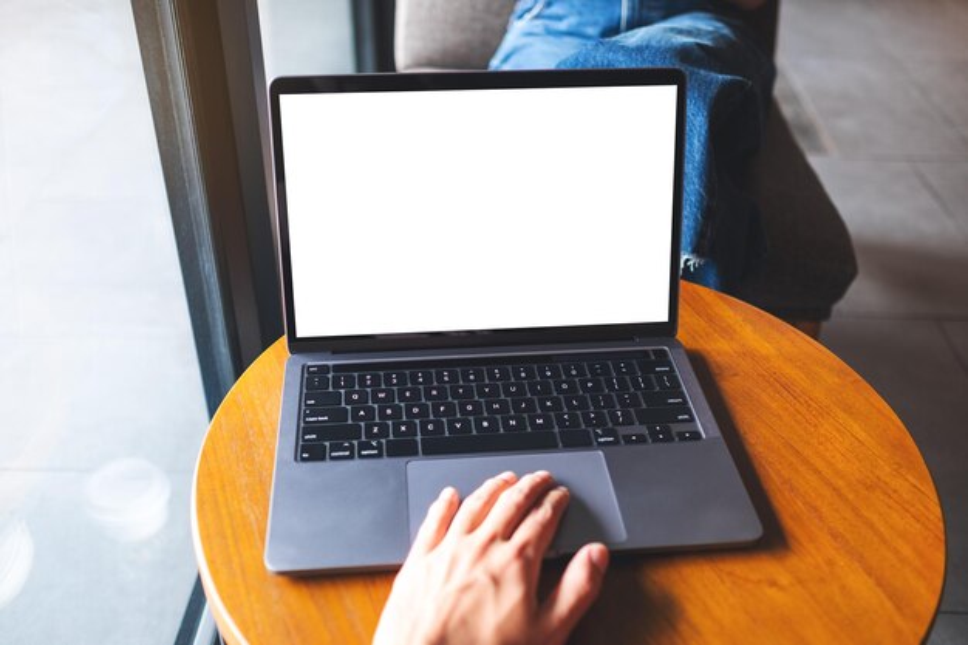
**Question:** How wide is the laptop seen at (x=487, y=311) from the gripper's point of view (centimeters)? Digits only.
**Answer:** 28.5

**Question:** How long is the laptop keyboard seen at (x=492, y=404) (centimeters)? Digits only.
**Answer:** 26.9

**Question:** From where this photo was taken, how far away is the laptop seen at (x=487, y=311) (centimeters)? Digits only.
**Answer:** 100.6

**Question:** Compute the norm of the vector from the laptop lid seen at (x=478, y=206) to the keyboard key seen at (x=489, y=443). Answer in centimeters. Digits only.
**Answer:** 17.6

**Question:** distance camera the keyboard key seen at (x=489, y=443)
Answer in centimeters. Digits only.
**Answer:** 92.9

